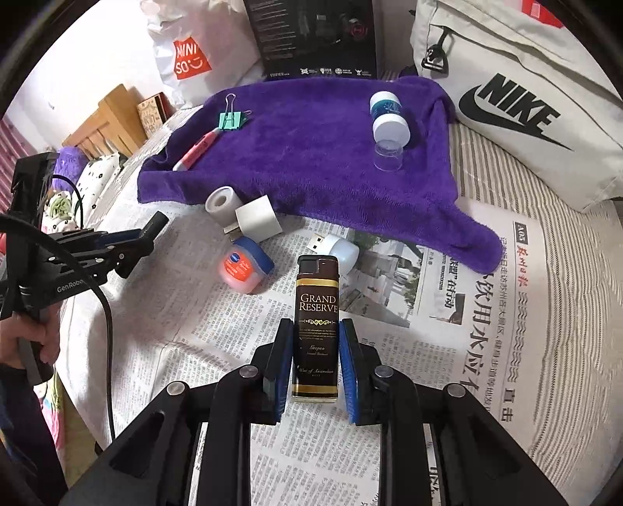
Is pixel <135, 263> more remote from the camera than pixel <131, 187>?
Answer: No.
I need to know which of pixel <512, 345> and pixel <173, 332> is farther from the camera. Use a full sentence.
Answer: Of pixel <512, 345> and pixel <173, 332>, the more distant from the viewpoint is pixel <173, 332>.
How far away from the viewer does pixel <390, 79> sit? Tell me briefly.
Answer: The camera is separated from pixel <390, 79> by 308 mm.
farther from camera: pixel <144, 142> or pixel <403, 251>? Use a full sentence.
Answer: In terms of distance to the camera, between pixel <144, 142> and pixel <403, 251> the larger belongs to pixel <144, 142>.
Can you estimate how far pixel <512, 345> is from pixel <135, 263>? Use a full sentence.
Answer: The actual distance between pixel <135, 263> and pixel <512, 345> is close to 328 mm.
